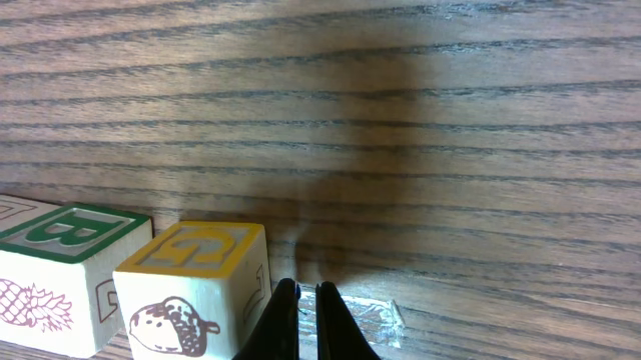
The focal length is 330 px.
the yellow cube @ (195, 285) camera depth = 74 millimetres
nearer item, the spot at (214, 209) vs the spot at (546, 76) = The spot at (546, 76)
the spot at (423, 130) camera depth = 85 millimetres
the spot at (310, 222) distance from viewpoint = 98 millimetres
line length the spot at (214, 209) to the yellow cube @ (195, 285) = 31 millimetres
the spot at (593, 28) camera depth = 73 millimetres
